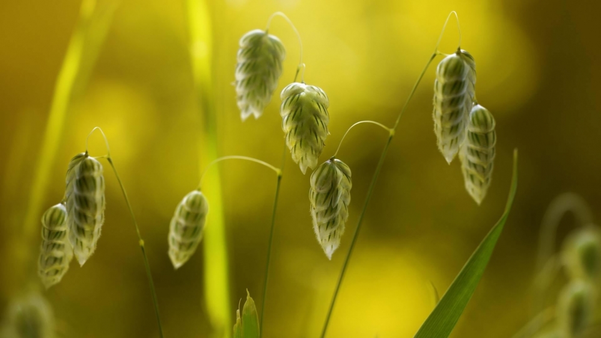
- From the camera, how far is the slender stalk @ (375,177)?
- 9.9 cm.
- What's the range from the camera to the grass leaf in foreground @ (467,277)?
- 10.0 cm.
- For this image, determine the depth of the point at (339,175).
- 9.8 cm.
